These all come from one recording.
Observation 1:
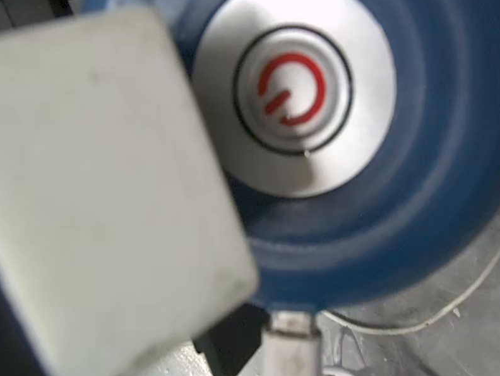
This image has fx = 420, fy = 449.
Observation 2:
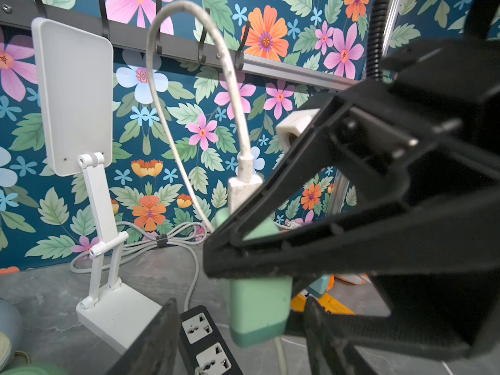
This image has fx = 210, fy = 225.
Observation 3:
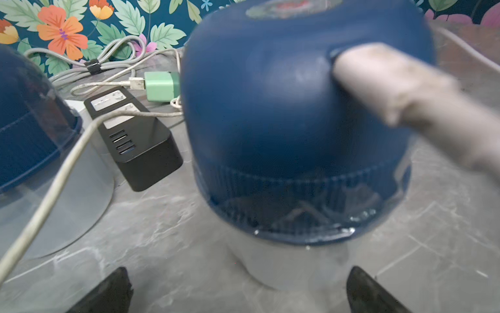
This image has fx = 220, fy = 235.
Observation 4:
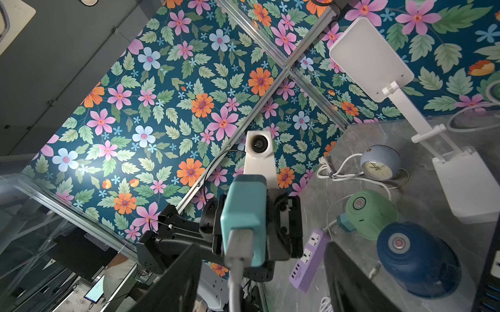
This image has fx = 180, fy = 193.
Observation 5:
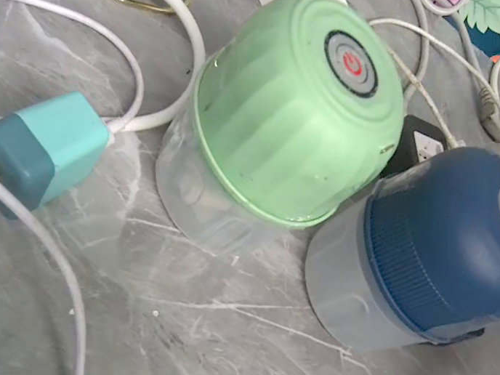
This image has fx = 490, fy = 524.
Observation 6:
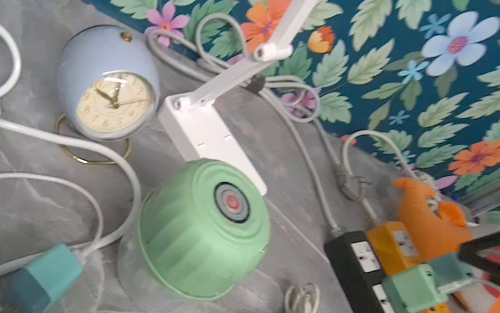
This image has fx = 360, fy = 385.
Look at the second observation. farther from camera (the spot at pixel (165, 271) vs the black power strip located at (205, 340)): spot at pixel (165, 271)
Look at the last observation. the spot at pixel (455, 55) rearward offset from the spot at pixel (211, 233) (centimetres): 40.4
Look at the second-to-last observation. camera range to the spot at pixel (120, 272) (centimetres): 23.4
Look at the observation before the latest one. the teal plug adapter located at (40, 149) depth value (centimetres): 19.4
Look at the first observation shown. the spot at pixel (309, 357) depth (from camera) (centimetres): 7.1
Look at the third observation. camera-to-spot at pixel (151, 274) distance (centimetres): 12.9
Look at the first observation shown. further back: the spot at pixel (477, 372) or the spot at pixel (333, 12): spot at pixel (477, 372)
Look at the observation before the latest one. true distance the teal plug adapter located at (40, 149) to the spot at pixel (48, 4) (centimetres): 11.3
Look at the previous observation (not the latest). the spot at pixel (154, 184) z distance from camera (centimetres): 26.7
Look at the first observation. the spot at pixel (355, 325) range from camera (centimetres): 32.1
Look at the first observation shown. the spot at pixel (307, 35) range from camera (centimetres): 6.0
